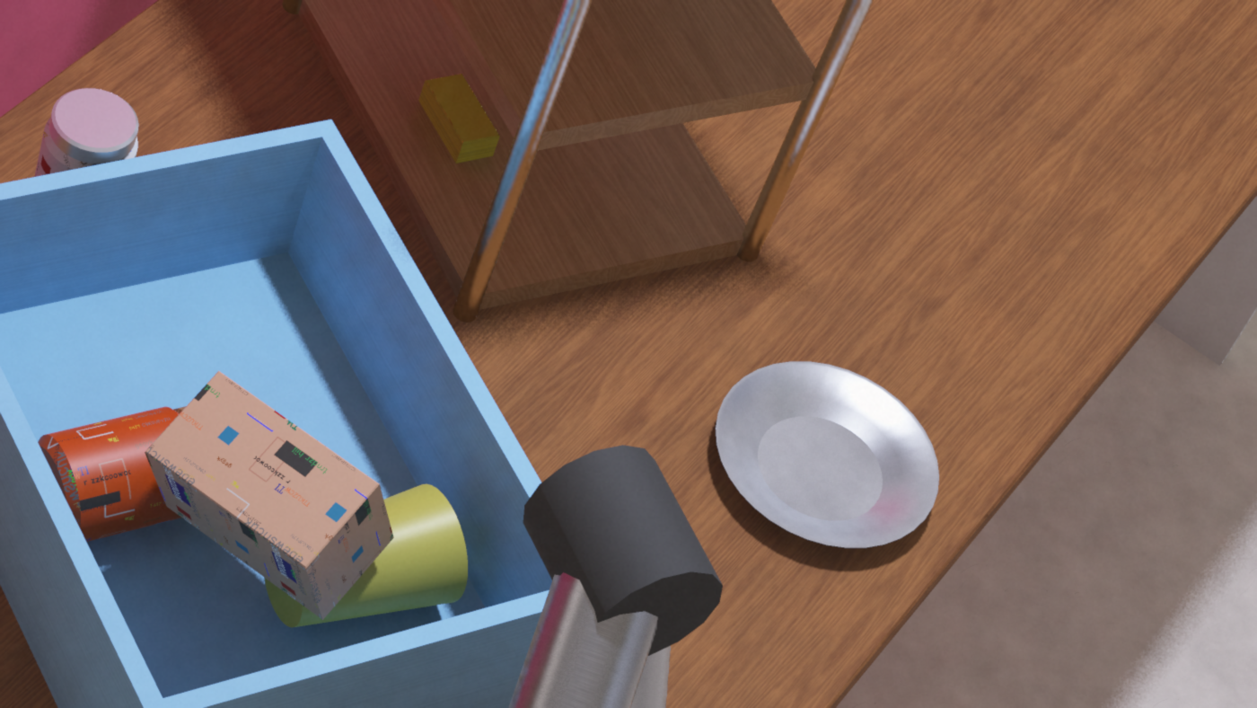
The box at (270, 494) appears at a camera distance of 2.0 m.
Seen from the camera, the block at (459, 118) lies at a depth of 2.4 m.
The distance separating the block at (459, 118) and the plate at (827, 454) is roughly 0.4 m.
